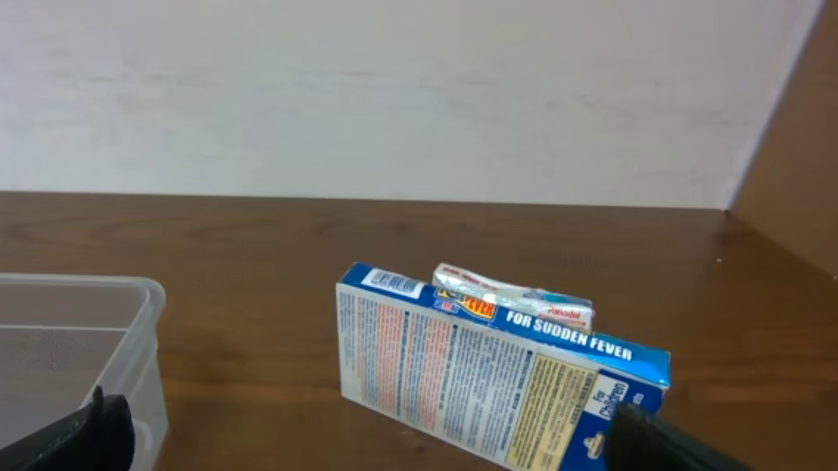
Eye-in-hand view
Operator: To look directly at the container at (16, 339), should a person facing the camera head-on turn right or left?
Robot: right
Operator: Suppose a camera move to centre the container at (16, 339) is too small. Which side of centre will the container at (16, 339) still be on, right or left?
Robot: left
